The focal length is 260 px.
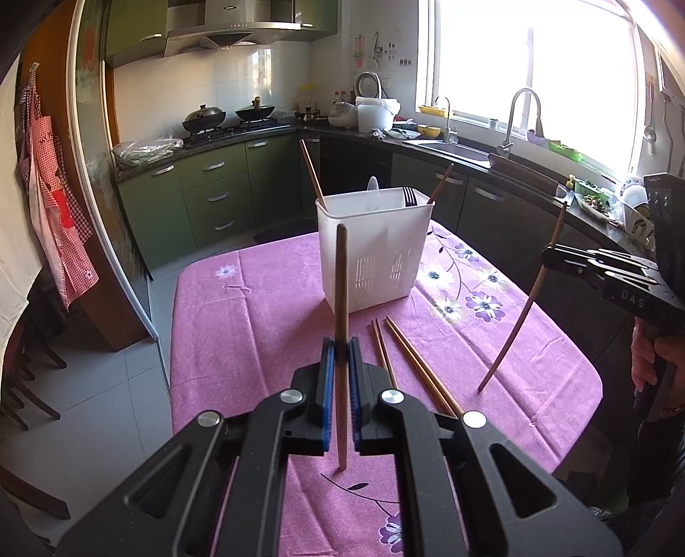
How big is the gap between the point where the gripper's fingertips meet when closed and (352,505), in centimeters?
18.7

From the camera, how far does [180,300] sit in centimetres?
39.7

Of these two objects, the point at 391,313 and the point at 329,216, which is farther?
the point at 391,313

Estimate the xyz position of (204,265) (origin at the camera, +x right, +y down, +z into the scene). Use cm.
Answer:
(-27.0, -3.2, 47.5)

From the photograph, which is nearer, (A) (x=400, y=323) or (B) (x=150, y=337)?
(A) (x=400, y=323)

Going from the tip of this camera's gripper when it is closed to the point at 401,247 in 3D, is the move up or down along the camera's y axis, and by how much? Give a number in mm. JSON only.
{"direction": "up", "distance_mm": 79}

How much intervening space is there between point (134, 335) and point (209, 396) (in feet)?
4.18

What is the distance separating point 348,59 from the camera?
155.7 centimetres

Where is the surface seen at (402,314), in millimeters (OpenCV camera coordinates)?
(94, 49, 381)

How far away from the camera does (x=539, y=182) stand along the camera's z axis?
688 mm

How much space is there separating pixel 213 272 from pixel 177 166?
1.32m

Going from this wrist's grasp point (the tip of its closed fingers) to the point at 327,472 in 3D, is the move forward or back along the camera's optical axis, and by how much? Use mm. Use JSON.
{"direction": "forward", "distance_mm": 81}

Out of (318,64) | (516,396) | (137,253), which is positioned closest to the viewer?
(516,396)

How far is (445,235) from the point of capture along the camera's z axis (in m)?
0.57

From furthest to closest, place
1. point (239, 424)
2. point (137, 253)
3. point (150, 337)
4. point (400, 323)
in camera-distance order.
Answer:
point (137, 253), point (150, 337), point (400, 323), point (239, 424)

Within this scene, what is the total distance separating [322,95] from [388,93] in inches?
26.57

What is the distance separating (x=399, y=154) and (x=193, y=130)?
1402mm

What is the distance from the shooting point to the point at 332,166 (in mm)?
1533

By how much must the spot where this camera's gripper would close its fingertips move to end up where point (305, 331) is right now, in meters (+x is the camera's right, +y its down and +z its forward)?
(-0.047, 0.034, 0.226)

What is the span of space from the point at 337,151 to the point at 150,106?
150.4 cm

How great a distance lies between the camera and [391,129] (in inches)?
50.33

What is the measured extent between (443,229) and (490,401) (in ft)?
1.41

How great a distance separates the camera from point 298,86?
191.7 cm

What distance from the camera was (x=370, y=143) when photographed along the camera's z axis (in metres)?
1.19

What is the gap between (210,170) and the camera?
1444mm

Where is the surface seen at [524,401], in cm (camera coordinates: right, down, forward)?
(24.1, 15.6, 25.4)

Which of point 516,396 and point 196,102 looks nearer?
point 516,396
